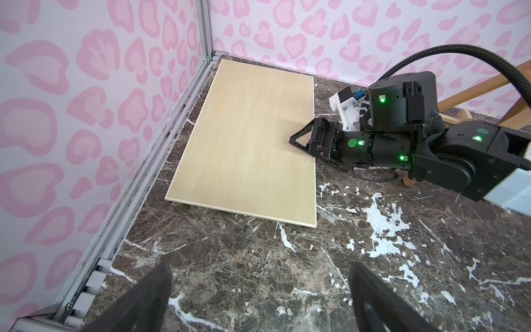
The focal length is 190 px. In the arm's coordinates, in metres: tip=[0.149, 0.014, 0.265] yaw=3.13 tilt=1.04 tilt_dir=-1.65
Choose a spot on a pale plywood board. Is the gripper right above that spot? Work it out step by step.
Pale plywood board: pixel (242, 172)
Where the gripper would land: (241, 285)
Error right in the image ~ -0.008 m
Error up in the image ~ 0.201 m
Image right, in the arm's axes = (cos(yaw), sin(yaw)) = (cos(3.13), sin(3.13)) = (-1.000, 0.012)
Image up, in the arm's axes = (-sin(yaw), cos(yaw)) = (-0.012, -1.000)
Move = error right * image right + error up * image up = -0.008 * (-1.000, 0.012) + 0.201 * (-0.012, -1.000) = (0.006, -0.201) m
New position = tip + move = (0.149, 0.014) + (0.006, -0.201) = (0.155, -0.187) m
Distance to move = sqrt(0.006**2 + (-0.201)**2) = 0.201 m
Lined up (within 0.02 m)? 0.201 >= 0.02, so no
